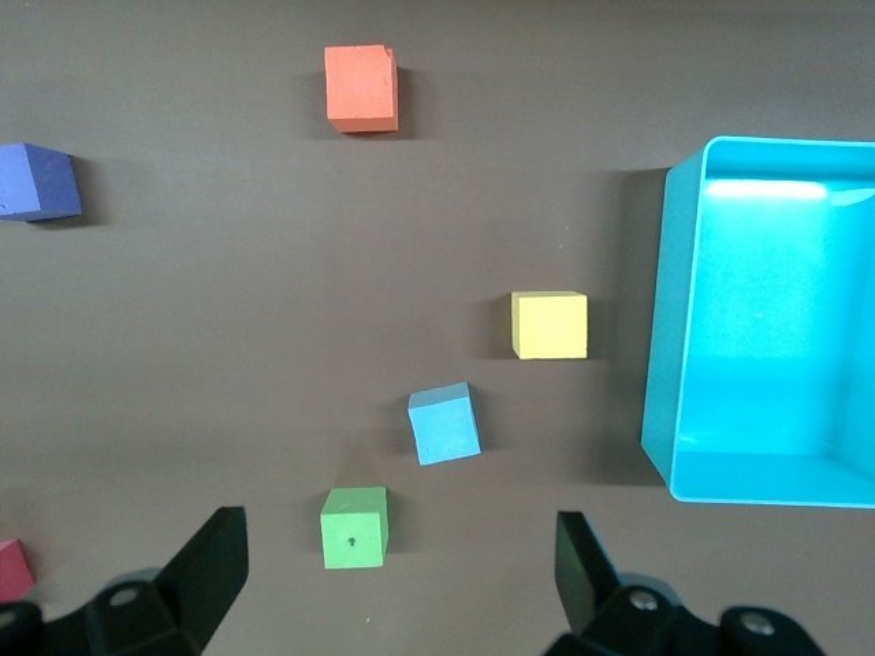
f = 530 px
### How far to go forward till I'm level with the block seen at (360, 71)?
Looks like 13.1 in.

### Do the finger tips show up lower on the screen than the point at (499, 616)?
No.

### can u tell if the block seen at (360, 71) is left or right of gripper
Easy: left.

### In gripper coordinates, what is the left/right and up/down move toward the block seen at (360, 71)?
It's 2.2 in left and 9.9 in up in the gripper's frame.

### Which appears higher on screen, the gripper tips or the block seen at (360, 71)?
In the photo, the block seen at (360, 71) appears higher than the gripper tips.

